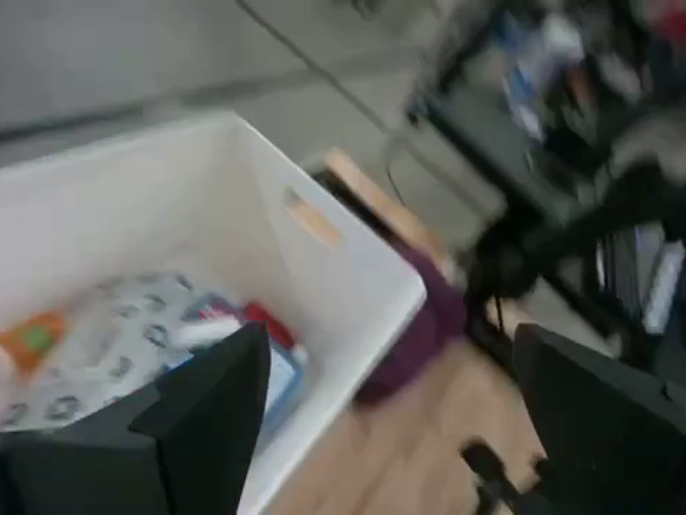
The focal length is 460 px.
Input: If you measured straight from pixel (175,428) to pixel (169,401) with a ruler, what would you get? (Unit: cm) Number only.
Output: 0.7
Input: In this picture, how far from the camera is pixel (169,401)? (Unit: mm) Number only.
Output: 67
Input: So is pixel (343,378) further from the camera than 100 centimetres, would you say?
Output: No
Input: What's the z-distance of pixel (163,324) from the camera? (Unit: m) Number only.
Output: 0.560
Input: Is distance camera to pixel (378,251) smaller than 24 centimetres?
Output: No
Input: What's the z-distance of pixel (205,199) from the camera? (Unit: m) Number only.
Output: 0.600
